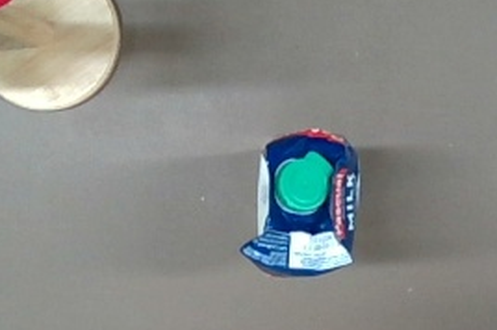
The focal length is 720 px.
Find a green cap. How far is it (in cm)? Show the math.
Position in the image: (301, 180)
Endpoints: (304, 156), (304, 214)
Apparent size = 214 − 156 = 58 px
Actual size ≈ 3.4 cm
Distance = focal length × actual size ÷ apparent size = 720 × 3.4 ÷ 58 = 42.2 cm
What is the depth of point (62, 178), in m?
0.613
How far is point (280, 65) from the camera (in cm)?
60.0
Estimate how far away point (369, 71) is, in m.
0.599
